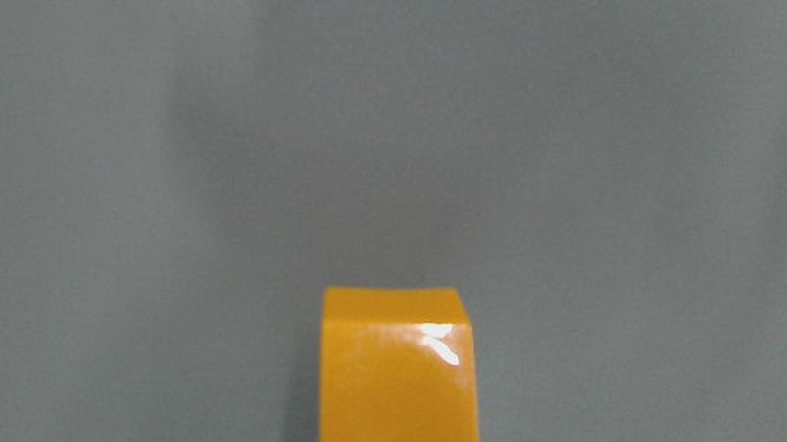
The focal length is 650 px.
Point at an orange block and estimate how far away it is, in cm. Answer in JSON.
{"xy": [398, 407], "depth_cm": 13.7}
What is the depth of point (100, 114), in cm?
22.8
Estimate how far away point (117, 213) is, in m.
0.231
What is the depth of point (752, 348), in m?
0.226
